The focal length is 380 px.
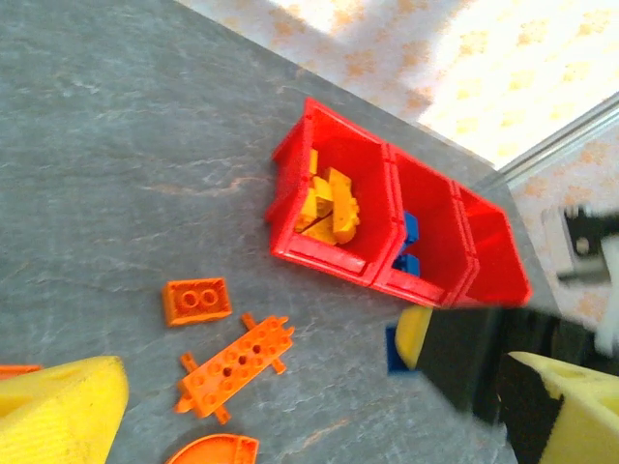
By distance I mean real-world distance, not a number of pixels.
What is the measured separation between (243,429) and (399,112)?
62.4cm

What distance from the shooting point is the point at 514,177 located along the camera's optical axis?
88.2cm

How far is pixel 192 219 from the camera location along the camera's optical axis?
36.1 cm

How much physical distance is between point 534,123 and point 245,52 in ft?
2.023

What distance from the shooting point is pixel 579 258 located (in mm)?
185

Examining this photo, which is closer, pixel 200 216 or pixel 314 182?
pixel 200 216

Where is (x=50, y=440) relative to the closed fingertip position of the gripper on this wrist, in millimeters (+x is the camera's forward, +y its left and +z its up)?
(-22, 50, -5)

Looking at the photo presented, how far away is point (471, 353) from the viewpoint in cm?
18.6

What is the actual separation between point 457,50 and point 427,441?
59.0 cm

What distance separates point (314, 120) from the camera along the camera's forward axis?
0.434 meters

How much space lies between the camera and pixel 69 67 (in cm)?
36.5

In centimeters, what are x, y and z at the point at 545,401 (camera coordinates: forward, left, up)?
(7.2, -4.6, -3.2)

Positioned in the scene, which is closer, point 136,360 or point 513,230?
point 136,360

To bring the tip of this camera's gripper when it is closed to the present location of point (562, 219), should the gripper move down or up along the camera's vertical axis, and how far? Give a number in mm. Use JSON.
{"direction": "up", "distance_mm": 41}

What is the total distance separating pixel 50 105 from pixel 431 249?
449 millimetres

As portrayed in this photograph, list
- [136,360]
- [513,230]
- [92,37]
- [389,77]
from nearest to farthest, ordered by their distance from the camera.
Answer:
[136,360] < [92,37] < [389,77] < [513,230]

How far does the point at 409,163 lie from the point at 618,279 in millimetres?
332

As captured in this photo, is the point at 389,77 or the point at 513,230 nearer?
the point at 389,77

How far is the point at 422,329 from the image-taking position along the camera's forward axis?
211mm

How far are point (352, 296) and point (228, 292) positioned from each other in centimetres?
14.9

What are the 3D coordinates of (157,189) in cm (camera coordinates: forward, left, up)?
(35.5, 13.8, 4.0)

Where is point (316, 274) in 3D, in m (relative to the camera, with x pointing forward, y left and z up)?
(0.414, -0.013, -0.045)

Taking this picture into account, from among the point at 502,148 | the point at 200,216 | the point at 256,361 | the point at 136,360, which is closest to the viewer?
the point at 136,360

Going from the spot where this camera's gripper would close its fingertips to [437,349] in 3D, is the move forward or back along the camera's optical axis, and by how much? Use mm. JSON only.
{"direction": "forward", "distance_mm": 107}

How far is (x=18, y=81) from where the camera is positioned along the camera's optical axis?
33.0cm

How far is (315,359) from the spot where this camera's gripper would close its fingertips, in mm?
283

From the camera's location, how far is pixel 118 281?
29.7 cm
